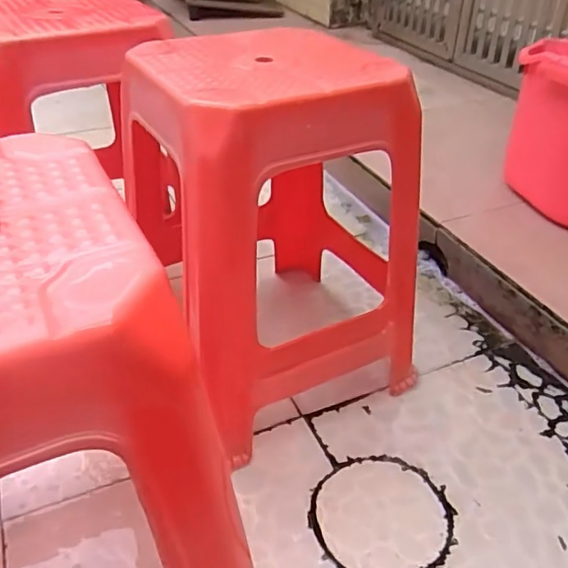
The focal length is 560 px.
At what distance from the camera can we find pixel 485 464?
0.735 meters

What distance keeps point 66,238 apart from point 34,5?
0.694m

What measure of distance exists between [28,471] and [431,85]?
1.547 meters

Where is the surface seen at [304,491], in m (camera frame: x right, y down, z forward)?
(0.025, 0.259, 0.700)

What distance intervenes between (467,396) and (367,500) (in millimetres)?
238

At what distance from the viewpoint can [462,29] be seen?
5.383 feet

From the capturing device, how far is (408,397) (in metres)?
0.825

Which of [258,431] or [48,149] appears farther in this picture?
[258,431]

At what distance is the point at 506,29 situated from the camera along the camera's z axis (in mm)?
1499

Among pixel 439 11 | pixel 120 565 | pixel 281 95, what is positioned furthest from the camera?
pixel 439 11

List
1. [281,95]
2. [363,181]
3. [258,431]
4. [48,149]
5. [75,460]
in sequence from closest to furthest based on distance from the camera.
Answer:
[48,149], [281,95], [75,460], [258,431], [363,181]

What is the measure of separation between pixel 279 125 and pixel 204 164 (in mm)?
80

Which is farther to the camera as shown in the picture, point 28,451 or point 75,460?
point 75,460

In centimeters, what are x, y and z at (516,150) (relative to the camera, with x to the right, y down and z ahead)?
(45.6, -26.2, 109.7)

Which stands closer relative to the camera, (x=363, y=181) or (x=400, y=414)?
(x=400, y=414)

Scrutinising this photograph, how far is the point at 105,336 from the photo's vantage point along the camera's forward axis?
0.268m

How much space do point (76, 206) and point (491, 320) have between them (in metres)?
0.786

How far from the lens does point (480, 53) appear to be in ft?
5.294

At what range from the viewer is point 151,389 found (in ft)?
0.949

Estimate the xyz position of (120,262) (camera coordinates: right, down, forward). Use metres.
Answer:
(-0.090, -0.012, 0.308)

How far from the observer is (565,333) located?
827mm

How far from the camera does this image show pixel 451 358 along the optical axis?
889 millimetres

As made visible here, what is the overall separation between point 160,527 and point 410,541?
15.80 inches
